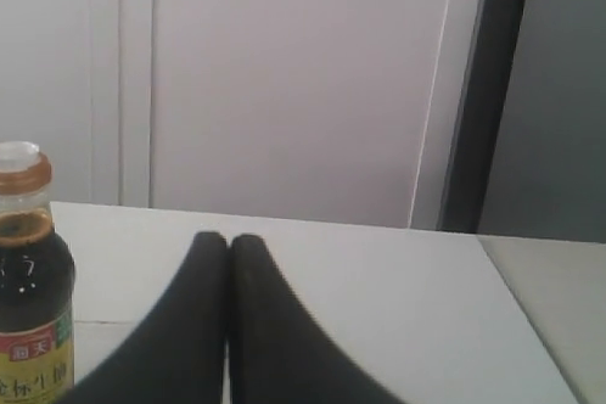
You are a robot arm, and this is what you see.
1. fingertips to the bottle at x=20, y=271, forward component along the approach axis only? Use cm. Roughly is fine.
20 cm along the approach axis.
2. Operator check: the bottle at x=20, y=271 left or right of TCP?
Left for the bottle at x=20, y=271.
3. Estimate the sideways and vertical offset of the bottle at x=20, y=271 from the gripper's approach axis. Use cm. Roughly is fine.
It's 12 cm left and 14 cm down in the gripper's frame.
